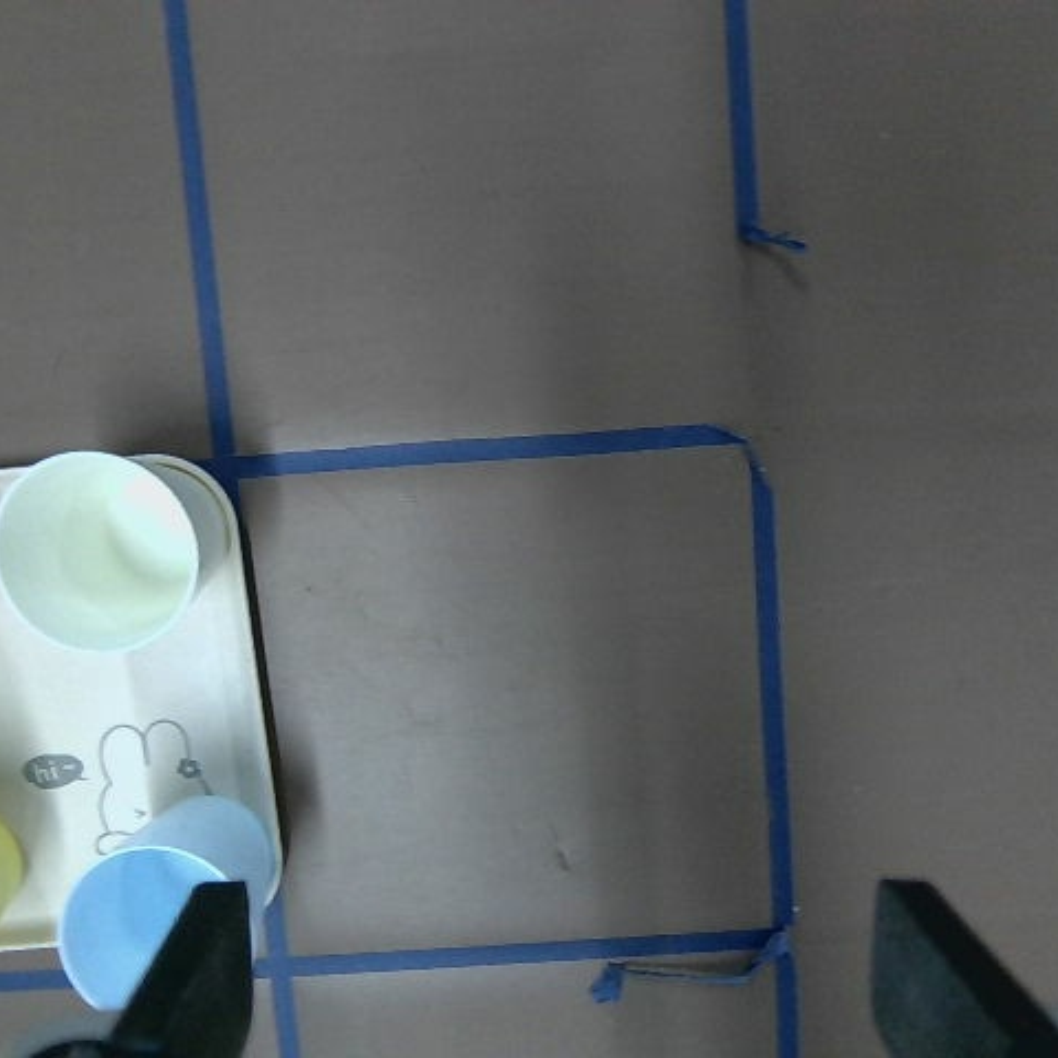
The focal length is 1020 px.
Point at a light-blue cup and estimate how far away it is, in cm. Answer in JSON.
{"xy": [126, 902], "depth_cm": 44.0}
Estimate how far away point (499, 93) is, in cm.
44.0
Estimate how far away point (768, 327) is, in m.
0.451
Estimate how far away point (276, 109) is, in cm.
44.1
